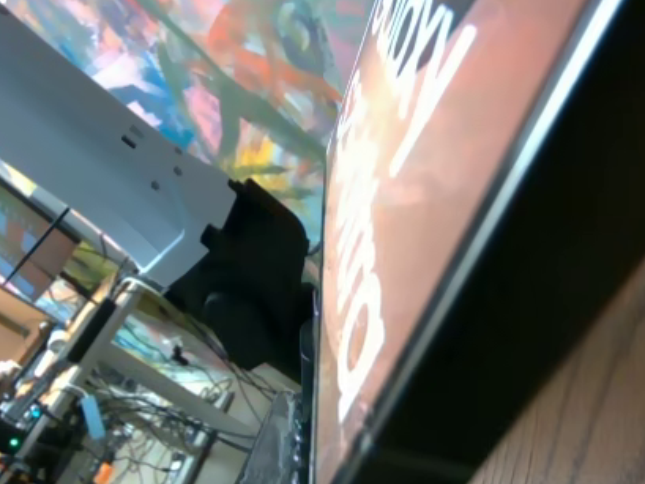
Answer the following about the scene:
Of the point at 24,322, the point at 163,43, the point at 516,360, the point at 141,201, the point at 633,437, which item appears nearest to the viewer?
the point at 516,360

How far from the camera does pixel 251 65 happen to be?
96.8 cm

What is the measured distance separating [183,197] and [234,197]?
3.2 cm

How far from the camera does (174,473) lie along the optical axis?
2437 mm

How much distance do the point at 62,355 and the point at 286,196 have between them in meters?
0.748

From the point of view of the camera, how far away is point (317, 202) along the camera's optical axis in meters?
1.227

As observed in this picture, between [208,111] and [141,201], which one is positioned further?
[208,111]

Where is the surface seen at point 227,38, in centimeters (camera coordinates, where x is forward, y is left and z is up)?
(93.8, 17.5, 37.5)

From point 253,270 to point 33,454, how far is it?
1.216 meters

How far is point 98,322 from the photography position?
4.509 ft

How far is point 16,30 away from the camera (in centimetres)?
25.0

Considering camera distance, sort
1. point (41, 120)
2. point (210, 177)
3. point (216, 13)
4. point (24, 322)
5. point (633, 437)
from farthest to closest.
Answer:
point (24, 322) > point (216, 13) > point (210, 177) > point (41, 120) > point (633, 437)

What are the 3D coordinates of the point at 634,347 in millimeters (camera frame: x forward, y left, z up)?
(242, -146, -49)

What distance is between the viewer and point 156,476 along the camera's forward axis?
8.384 ft

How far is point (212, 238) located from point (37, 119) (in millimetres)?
107

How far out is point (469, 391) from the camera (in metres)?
0.050

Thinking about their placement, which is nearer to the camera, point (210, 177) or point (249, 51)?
point (210, 177)

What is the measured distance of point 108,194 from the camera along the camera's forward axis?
0.264 m

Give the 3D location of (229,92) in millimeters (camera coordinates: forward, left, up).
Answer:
(1051, 193, 309)

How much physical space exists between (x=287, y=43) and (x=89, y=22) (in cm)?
46.4

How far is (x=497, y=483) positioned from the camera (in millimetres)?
254

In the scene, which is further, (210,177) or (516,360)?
(210,177)

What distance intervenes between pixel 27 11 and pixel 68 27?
106mm
